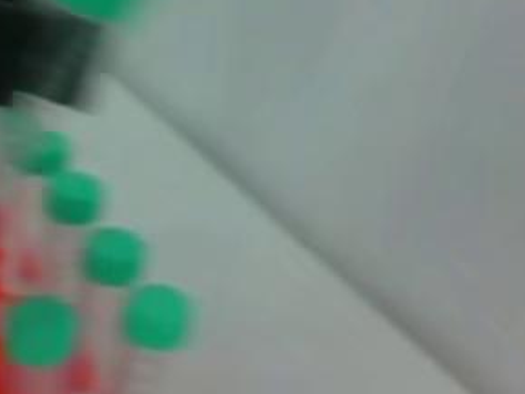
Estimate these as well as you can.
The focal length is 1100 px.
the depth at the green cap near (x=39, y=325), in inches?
11.8 inches
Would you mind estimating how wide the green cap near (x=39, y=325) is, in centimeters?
1.9 centimeters
